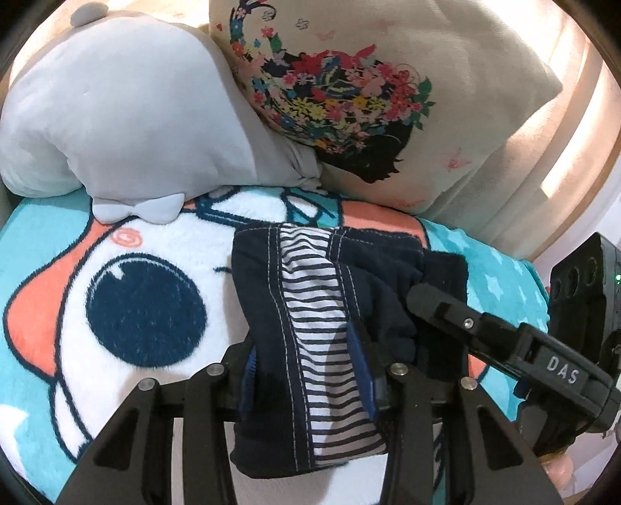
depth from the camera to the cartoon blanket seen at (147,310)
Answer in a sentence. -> The z-distance from the camera to the cartoon blanket seen at (147,310) is 140 mm.
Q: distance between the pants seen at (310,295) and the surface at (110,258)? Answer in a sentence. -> From the pants seen at (310,295) to the surface at (110,258) it is 169 mm.
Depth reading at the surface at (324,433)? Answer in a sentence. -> In this image, the depth of the surface at (324,433) is roughly 81 mm.
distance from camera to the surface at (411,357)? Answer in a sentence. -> The z-distance from the camera to the surface at (411,357) is 111 mm.
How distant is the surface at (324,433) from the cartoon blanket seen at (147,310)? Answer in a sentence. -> The estimated distance from the surface at (324,433) to the cartoon blanket seen at (147,310) is 140 mm.
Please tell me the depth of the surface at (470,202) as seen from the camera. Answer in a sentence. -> The range from the camera to the surface at (470,202) is 340 mm.
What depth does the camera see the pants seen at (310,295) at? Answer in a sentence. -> From the viewpoint of this photo, the pants seen at (310,295) are 127 mm away.
